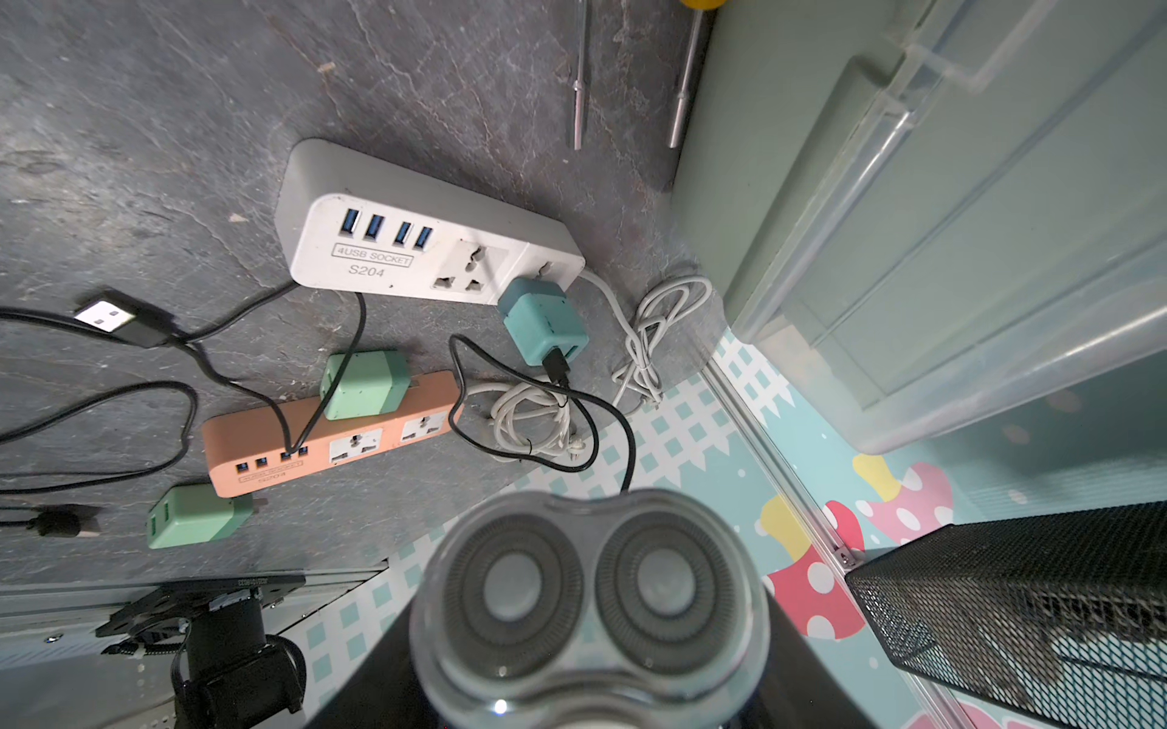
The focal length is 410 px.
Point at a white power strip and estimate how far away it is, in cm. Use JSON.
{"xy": [378, 229], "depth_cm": 17.4}
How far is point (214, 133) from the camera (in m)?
0.145
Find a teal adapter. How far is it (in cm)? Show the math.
Position in the image: (544, 325)
Edge pixels: (518, 278), (557, 348)
Span in the image = √((557 − 518)² + (348 − 278)²) = 80 px
Actual span ≈ 4.7 cm
Distance = focal length × actual span ÷ span in the image = 410 × 4.7 ÷ 80 = 24.1 cm
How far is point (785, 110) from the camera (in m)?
0.178
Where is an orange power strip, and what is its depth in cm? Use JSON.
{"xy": [249, 464], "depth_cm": 25.3}
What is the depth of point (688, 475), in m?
0.823
